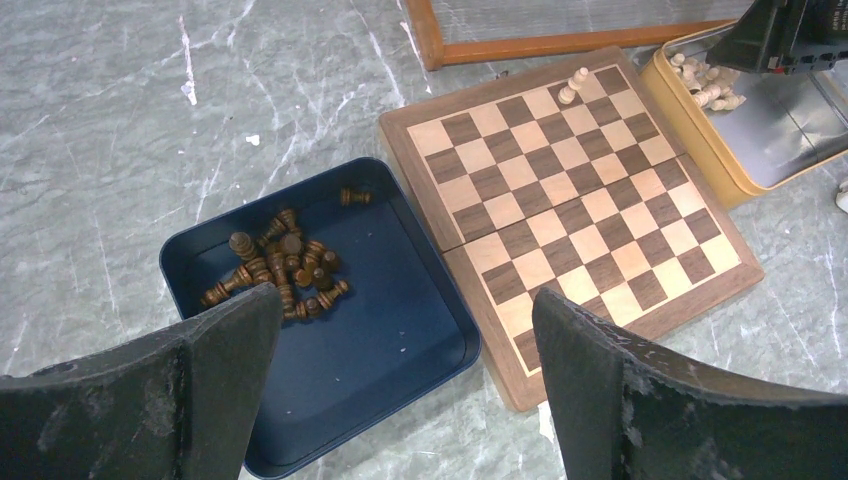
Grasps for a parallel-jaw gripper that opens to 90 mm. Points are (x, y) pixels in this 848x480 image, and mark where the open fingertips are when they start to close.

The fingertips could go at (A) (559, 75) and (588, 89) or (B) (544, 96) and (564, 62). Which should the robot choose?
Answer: A

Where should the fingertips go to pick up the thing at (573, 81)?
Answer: [[557, 79], [585, 96]]

